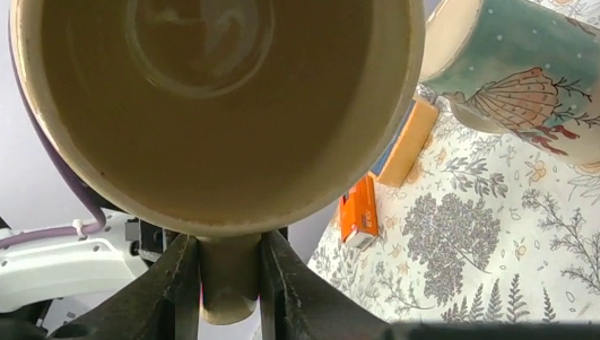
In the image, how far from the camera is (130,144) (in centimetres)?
11.8

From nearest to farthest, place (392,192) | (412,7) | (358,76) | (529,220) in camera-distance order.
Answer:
(412,7) < (358,76) < (529,220) < (392,192)

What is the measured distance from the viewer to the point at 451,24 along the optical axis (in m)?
0.350

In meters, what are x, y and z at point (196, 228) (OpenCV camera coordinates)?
(-0.024, 0.013, 0.108)

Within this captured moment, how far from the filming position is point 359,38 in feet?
0.431

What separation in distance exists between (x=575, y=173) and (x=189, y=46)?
1.129 feet

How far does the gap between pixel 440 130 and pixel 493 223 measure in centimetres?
16.5

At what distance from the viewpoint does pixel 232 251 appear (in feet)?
0.423

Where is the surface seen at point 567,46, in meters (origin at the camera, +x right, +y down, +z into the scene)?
(0.167, -0.078, 0.334)

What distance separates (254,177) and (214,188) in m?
0.012

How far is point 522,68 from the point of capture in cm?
33.1

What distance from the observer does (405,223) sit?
581mm

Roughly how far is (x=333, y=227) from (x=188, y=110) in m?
0.639

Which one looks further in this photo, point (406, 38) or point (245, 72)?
point (245, 72)

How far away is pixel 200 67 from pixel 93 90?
40mm

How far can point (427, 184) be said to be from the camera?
0.569 metres

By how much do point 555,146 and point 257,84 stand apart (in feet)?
0.976

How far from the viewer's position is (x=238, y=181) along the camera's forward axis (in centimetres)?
12.8

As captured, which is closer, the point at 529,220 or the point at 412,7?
the point at 412,7

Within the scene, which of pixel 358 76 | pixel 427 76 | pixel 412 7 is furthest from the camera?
pixel 427 76

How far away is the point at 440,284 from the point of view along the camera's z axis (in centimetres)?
48.2

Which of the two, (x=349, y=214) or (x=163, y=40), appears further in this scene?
(x=349, y=214)

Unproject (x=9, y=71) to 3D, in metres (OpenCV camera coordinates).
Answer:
(-0.435, -0.148, 0.681)
